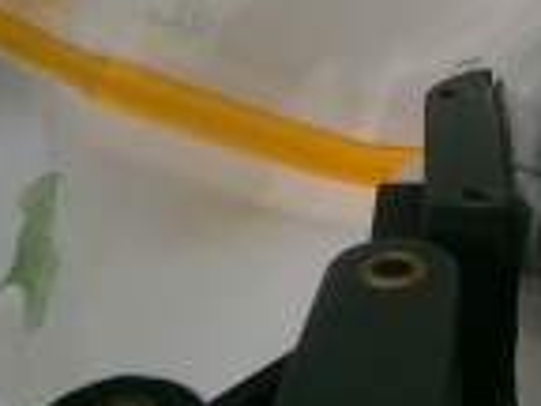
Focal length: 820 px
Which one is more distant from the lens: pixel [103, 355] or pixel [137, 5]?
pixel [137, 5]

Which one is more distant from the lens: pixel [377, 272] or pixel [31, 39]?
pixel [31, 39]

Which one is more distant from the lens: pixel [24, 110] or pixel [178, 276]?
pixel [24, 110]

Give me the range from the camera to pixel [362, 313].
6.6 cm

How far would I have to move to get from pixel [377, 272] to pixel [362, 313] in a straight line?
0.7 cm

Taking depth into account, what's the distance between pixel [137, 5] and pixel [178, 276]?
9.6 cm

